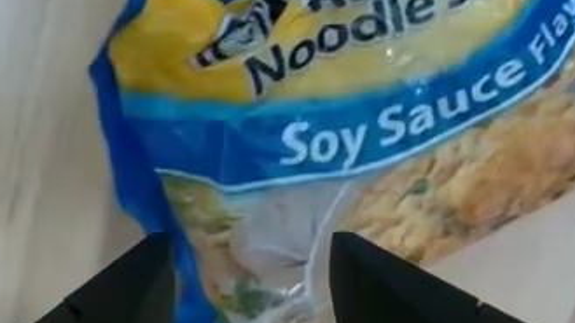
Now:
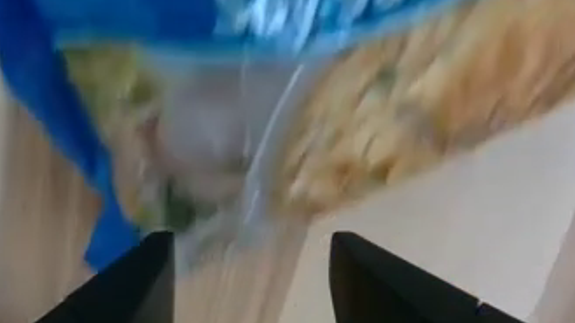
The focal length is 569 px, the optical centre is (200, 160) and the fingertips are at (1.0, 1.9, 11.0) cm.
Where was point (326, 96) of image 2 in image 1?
[370, 203]
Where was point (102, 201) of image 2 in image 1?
[188, 284]
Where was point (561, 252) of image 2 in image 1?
out of view
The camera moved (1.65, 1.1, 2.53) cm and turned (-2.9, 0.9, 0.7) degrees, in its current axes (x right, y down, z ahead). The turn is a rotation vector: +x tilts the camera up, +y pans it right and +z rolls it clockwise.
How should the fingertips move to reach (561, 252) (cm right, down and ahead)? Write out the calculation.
Match in image 1: out of view, so can't triangulate
Depth ≈ 17.9 cm
Right of the camera = (x − centre x) × depth ÷ focal length = (561 − 200) × 17.9 ÷ 569 = 11.4 cm
Down from the camera = (y − centre y) × depth ÷ focal length = (252 − 160) × 17.9 ÷ 569 = 2.9 cm
From the fingertips = (right, down, depth) − fingertips = (11.4, 2.9, 17.9) − (1.0, 1.9, 11.0) = (10.4, 1.0, 6.9) cm
Would closing now pinch that exact spot? no
